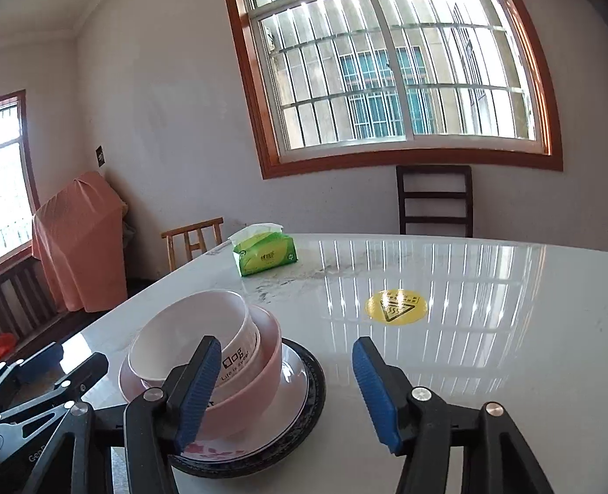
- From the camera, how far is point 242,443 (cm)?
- 17.7 cm.
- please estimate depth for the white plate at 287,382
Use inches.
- Approximately 9.4 in.
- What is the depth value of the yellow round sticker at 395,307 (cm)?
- Roughly 38.5 cm from the viewpoint.
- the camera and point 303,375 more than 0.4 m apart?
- No.
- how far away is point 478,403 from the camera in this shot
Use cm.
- Estimated at 19.4 cm.
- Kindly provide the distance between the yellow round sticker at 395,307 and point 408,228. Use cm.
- 87.9 cm or so.
